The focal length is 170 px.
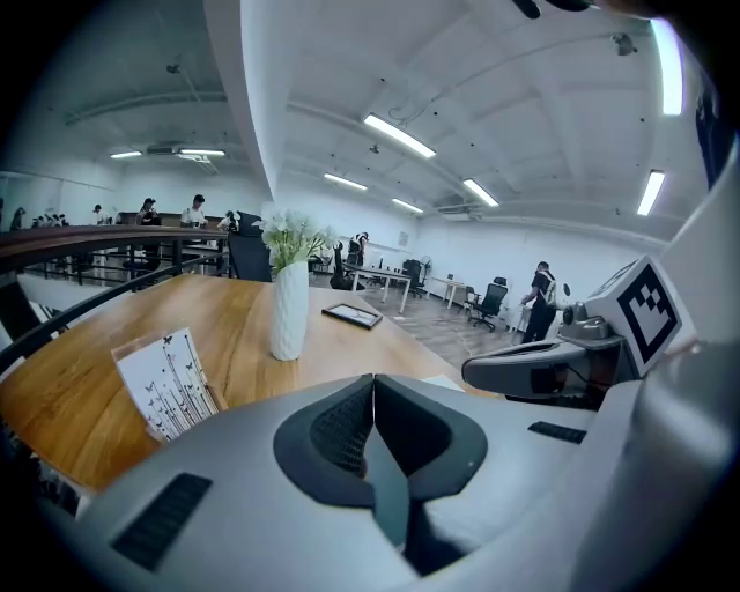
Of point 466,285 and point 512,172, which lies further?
point 466,285

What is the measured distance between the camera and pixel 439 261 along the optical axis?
235.26 inches

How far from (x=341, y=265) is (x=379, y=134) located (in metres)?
2.797

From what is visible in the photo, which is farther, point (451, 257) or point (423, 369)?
point (451, 257)

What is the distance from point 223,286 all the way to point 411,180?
564.7cm

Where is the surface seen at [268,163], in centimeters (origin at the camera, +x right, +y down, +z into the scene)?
(-190.2, -239.6, 251.7)

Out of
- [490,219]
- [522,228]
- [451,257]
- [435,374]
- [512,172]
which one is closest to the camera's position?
[435,374]

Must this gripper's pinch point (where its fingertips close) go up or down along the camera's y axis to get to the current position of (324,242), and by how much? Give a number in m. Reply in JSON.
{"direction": "up", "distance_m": 0.153}

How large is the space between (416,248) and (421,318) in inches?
156.45

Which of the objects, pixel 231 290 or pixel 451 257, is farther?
pixel 451 257

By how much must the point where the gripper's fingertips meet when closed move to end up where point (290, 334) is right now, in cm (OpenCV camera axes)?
(-16.6, 3.0, 20.9)

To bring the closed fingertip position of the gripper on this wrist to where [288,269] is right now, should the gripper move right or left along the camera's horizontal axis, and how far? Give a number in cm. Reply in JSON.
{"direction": "left", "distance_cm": 15.8}

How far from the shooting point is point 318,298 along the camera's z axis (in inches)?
32.58

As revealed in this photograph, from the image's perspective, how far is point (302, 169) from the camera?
453.9 cm

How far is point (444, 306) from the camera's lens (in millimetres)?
4965

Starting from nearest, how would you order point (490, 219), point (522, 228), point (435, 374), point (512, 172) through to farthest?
point (435, 374) → point (512, 172) → point (522, 228) → point (490, 219)

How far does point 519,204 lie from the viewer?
356.4 cm

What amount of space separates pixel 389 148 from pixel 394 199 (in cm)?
227.2

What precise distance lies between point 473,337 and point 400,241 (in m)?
4.594

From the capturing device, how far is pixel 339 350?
425mm

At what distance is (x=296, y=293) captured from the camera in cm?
30.9

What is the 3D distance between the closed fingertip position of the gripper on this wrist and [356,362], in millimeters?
305

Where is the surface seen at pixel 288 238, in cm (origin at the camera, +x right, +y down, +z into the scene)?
(-14.7, -9.6, 28.6)

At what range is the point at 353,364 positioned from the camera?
0.381 meters

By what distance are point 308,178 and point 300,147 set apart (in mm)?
1255

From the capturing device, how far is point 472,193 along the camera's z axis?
163.81 inches

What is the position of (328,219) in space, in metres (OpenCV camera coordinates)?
(-1.400, -2.426, 5.415)
